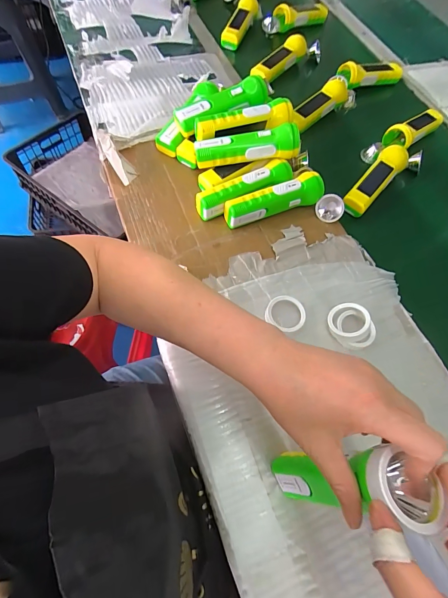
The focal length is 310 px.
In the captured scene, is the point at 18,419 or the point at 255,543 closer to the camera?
the point at 18,419

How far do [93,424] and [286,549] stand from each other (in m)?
0.251

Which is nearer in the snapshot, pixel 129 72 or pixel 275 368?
pixel 275 368

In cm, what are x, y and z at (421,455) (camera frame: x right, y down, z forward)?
(11.6, 9.2, 18.3)

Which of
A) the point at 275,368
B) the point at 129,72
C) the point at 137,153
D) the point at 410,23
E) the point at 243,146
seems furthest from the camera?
the point at 410,23

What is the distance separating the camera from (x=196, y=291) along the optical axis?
0.277m

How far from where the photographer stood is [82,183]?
1212 millimetres

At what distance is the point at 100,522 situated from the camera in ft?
0.563

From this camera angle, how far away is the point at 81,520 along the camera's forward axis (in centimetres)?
16.4

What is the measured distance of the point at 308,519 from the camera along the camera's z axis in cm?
32.8

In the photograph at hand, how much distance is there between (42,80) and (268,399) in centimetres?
150.4

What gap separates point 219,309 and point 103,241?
0.135m

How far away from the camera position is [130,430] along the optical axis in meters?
0.231

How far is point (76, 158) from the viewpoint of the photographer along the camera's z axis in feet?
3.992

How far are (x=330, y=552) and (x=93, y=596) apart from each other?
269 millimetres

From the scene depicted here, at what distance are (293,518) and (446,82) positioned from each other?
82.1 cm

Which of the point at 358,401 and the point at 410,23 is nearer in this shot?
the point at 358,401

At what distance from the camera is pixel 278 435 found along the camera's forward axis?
362 mm

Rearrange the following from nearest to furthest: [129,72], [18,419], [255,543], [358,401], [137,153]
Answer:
[18,419] → [358,401] → [255,543] → [137,153] → [129,72]

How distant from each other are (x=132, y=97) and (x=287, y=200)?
368 mm

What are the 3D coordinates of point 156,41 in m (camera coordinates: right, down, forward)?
(-0.135, -0.513, 0.623)

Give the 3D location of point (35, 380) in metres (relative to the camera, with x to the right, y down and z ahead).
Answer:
(-0.122, 0.053, 0.202)

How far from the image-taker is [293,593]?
0.299 m
